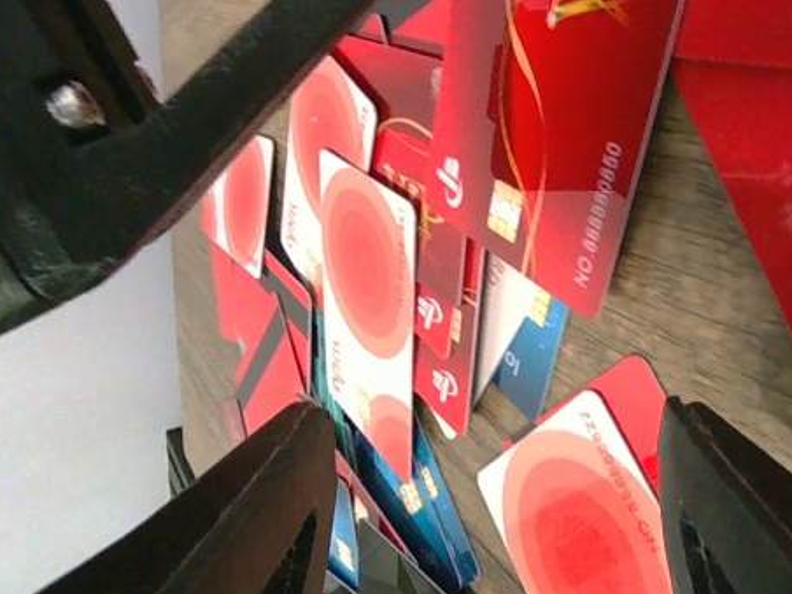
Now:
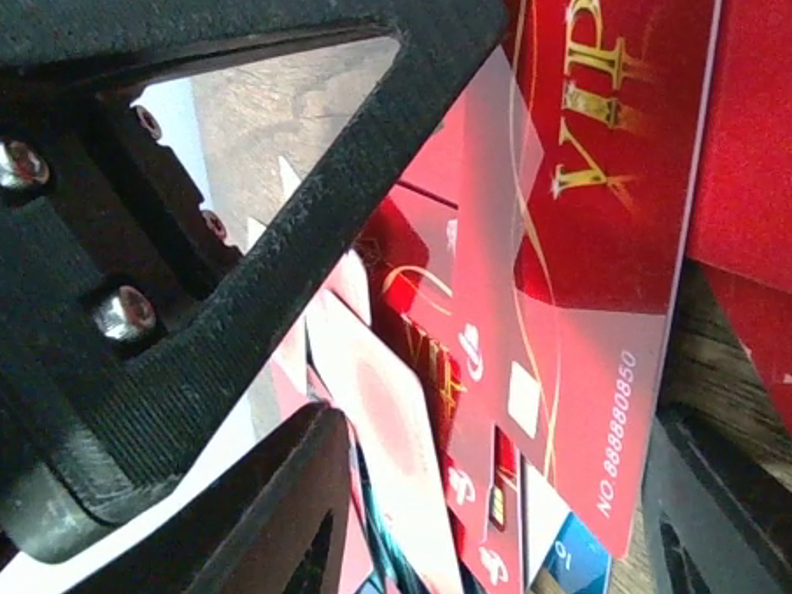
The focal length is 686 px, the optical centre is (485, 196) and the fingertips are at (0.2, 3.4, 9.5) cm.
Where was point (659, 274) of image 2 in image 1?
[649, 76]
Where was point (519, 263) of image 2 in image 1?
[508, 92]
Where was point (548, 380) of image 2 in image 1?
[532, 186]
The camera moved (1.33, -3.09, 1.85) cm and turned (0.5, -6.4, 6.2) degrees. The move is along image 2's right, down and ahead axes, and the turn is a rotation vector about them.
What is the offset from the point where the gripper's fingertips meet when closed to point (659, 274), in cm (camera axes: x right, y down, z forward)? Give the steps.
Same point in image 1: (649, 76)
Lens distortion: small
With the camera's turn undone = (649, 76) rotated by (-0.5, 6.4, -6.2) degrees = (718, 57)
Parallax in y = 57 - 274 = -217 px
Pixels from centre = 57 - 196 = -139 px
Depth = (focal length × move down - pixels from centre × move ahead) / parallax = (686 × (-3.09) - (-139) × 1.85) / (-217) = (-2119.74 - (-257.15)) / (-217) = -1862.59 / (-217) = 8.6 cm
Right of the camera = (x - centre x) × depth / focal length = (659 - 485) × 8.6 / 686 = 2.2 cm
Down from the camera = (y - centre y) × depth / focal length = (274 - 196) × 8.6 / 686 = 1.0 cm
From the fingertips = (right, down, depth) - fingertips = (2.2, 1.0, 8.6) - (0.2, 3.4, 9.5) = (2.0, -2.4, -0.9) cm
Would closing now pinch that exact spot? no
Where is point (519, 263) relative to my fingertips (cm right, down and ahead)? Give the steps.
Same point in image 1: (508, 92)
Lens distortion: small
With the camera's turn undone = (508, 92) rotated by (-0.5, 6.4, -6.2) degrees = (574, 91)
Parallax in y = 91 - 263 = -172 px
Pixels from centre = 91 - 196 = -105 px
Depth = (focal length × move down - pixels from centre × move ahead) / parallax = (686 × (-3.09) - (-105) × 1.85) / (-172) = (-2119.74 - (-194.25)) / (-172) = -1925.49 / (-172) = 11.2 cm
Right of the camera = (x - centre x) × depth / focal length = (519 - 485) × 11.2 / 686 = 0.6 cm
Down from the camera = (y - centre y) × depth / focal length = (263 - 196) × 11.2 / 686 = 1.1 cm
From the fingertips = (right, down, depth) - fingertips = (0.6, 1.1, 11.2) - (0.2, 3.4, 9.5) = (0.4, -2.3, 1.7) cm
Would closing now pinch that exact spot? no
